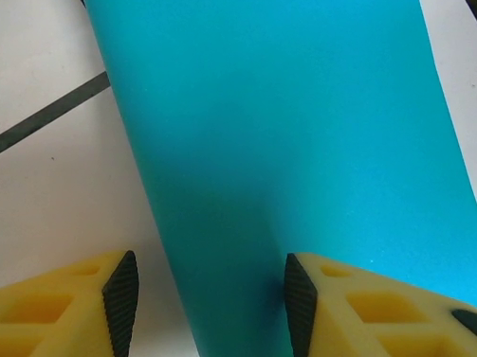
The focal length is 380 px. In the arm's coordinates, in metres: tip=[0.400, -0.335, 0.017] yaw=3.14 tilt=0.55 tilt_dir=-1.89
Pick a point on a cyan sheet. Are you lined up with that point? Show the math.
Cyan sheet: at (267, 52)
Where the gripper would land: (211, 269)
Error right in the picture ≈ 0.016 m
Error up in the picture ≈ 0.057 m
Picture right, in the arm's axes = (cos(yaw), sin(yaw)) = (cos(3.14), sin(3.14)) = (-1.000, 0.002)
Picture up, in the arm's axes = (-sin(yaw), cos(yaw)) = (-0.002, -1.000)
Move = error right × picture right + error up × picture up = 0.016 × (-1.000, 0.002) + 0.057 × (-0.002, -1.000) = (-0.016, -0.057) m
Goal = tip + move = (0.400, -0.335) + (-0.016, -0.057) = (0.384, -0.392) m
Length of the move = √((-0.016)² + (-0.057)²) = 0.059 m
Lined up (within 0.02 m)? 0.059 ≥ 0.02, so no
